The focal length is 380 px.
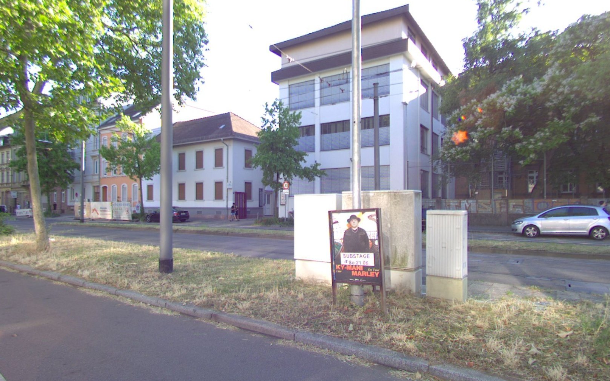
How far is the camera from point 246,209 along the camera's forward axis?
38215 millimetres

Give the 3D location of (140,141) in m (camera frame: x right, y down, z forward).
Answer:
(-16.32, -4.72, 36.31)

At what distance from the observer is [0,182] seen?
6767 centimetres

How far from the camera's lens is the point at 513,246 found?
12577 millimetres

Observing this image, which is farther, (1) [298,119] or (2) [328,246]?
(1) [298,119]

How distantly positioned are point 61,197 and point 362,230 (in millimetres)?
63068

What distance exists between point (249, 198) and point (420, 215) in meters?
34.1

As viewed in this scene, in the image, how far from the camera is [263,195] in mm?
40641

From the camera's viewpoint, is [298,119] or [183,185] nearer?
[298,119]

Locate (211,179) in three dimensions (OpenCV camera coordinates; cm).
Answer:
(-954, -111, 3799)

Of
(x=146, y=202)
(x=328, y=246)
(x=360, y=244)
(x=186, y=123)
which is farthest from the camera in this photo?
(x=186, y=123)

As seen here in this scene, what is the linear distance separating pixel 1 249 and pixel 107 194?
136 feet

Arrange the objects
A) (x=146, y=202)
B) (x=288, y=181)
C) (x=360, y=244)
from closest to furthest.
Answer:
(x=360, y=244) < (x=288, y=181) < (x=146, y=202)

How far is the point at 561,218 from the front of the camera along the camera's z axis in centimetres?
1872

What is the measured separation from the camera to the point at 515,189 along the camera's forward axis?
135 feet

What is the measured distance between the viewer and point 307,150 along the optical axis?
106 ft

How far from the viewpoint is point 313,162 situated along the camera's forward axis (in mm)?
31853

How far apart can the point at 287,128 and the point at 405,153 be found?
8.85m

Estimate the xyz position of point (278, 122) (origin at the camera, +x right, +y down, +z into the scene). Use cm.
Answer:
(-202, -495, 2826)

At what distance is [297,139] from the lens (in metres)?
29.2

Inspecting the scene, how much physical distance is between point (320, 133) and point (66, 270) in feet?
85.1

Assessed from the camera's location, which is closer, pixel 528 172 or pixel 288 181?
pixel 288 181

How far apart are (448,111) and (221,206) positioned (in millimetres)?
21919
